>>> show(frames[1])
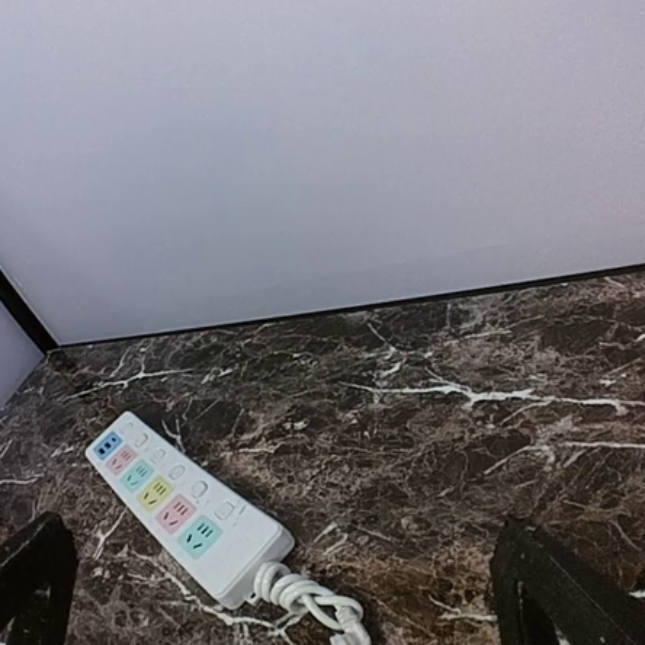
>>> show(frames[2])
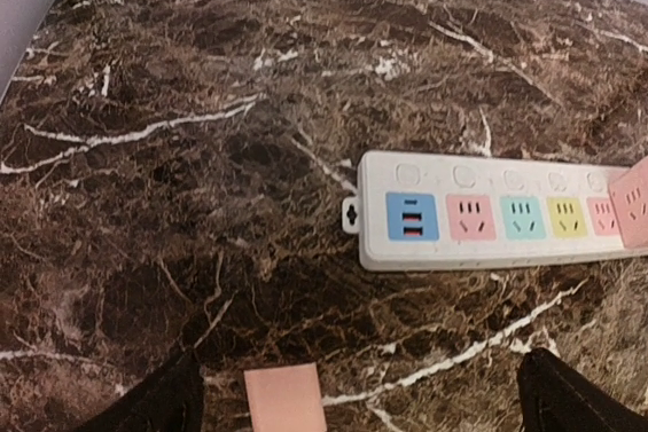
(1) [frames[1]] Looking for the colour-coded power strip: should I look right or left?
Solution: left
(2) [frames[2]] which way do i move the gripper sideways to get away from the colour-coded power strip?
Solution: left
